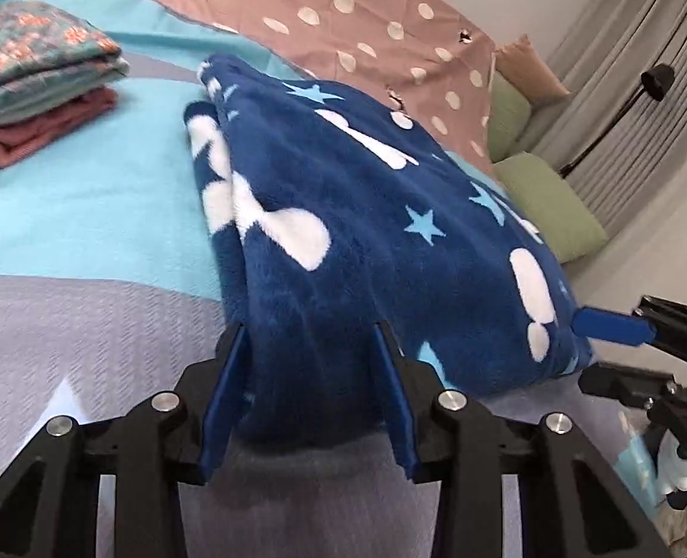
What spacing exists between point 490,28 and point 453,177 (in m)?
1.455

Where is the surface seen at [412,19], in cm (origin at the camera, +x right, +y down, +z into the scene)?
(25.9, -87.4, 101.4)

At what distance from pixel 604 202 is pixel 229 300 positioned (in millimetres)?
1549

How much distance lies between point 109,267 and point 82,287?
16 mm

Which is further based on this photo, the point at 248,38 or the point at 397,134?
the point at 248,38

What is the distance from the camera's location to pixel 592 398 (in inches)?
13.16

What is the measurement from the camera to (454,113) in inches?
44.83

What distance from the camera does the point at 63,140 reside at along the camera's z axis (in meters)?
0.184

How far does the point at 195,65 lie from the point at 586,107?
1624mm

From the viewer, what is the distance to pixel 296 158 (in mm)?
163

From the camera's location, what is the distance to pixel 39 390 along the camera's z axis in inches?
3.68

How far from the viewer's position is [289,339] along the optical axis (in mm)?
112

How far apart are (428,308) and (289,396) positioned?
8.3 centimetres

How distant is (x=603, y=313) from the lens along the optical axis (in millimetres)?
172

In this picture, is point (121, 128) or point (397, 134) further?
point (397, 134)

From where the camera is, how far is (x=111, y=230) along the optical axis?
5.95 inches

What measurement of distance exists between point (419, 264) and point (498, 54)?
61.14 inches

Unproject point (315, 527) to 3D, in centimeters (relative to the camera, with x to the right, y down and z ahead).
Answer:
(-0.8, 9.3, 11.4)

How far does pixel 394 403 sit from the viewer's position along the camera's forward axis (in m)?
0.089

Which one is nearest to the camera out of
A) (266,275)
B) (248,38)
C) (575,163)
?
(266,275)

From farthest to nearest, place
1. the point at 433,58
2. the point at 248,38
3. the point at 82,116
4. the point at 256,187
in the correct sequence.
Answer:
the point at 433,58
the point at 248,38
the point at 82,116
the point at 256,187

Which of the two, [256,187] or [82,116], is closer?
[256,187]

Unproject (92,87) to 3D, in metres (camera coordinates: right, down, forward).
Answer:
(-0.175, -0.131, 0.187)
